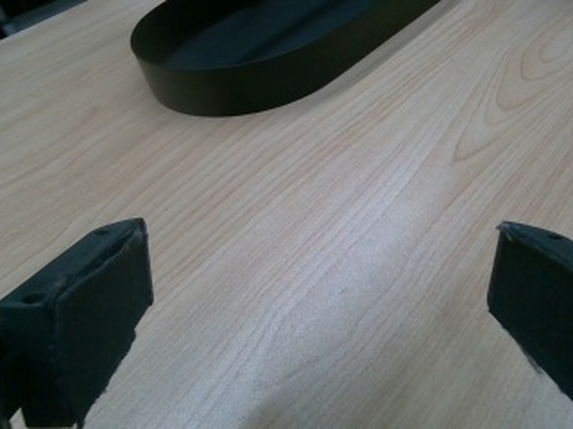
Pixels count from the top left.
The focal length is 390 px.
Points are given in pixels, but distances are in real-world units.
distance between the spot at 462,224 and the spot at 532,386	6.2cm
the spot at 154,326 distance from lens	14.7cm
distance from camera to the spot at 274,301	14.6cm
the spot at 400,361 depth (from camera)	12.4cm
the spot at 462,224-the spot at 532,386 closer to camera	The spot at 532,386
estimated depth of the spot at 156,29	28.6cm
the spot at 283,363 depth value	13.0cm
straight-line distance the spot at 154,326 to the spot at 283,363	5.3cm
